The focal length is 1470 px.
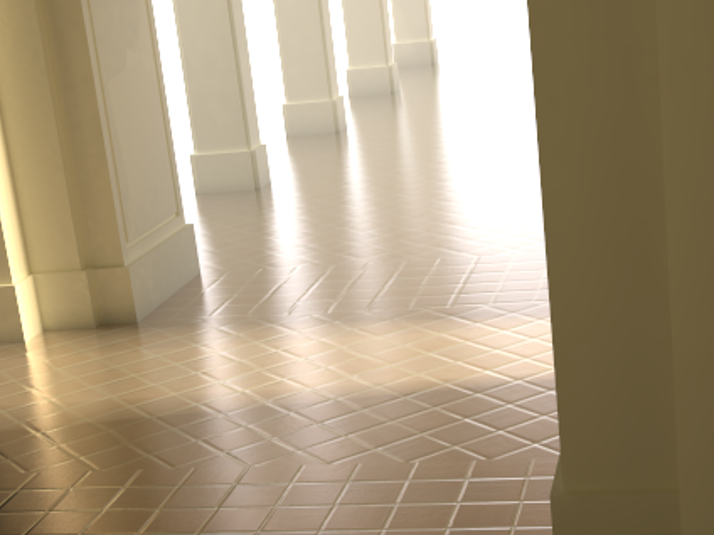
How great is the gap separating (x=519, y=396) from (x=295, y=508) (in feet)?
5.95

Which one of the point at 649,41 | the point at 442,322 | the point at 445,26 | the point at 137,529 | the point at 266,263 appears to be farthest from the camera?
the point at 445,26

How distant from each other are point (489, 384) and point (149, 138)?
4.16 meters

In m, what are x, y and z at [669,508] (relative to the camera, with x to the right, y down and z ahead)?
(1.23, 0.95, 5.70)

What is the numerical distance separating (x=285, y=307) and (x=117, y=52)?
224 cm

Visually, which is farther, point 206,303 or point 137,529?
point 206,303

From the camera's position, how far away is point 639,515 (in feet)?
18.8

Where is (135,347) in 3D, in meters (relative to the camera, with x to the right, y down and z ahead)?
(-1.54, 0.56, 10.29)

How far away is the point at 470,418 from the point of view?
8.07 m

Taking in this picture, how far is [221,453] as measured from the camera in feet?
26.1

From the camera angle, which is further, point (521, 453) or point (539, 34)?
point (521, 453)

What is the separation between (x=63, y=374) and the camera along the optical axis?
9.84m

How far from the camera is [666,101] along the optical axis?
4.40 metres

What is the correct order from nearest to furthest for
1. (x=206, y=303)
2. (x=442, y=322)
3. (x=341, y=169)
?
(x=442, y=322)
(x=206, y=303)
(x=341, y=169)

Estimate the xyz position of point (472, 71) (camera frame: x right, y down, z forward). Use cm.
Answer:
(195, -328, 2512)

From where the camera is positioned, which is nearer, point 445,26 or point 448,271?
point 448,271

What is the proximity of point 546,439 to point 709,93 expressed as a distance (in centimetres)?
353

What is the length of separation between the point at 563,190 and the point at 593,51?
20.6 inches

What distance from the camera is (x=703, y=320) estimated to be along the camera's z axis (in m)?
4.53

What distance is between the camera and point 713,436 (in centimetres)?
462

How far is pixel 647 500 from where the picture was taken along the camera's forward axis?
18.7 ft

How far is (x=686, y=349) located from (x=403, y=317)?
5762 millimetres

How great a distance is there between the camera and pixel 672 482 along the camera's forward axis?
18.8 ft
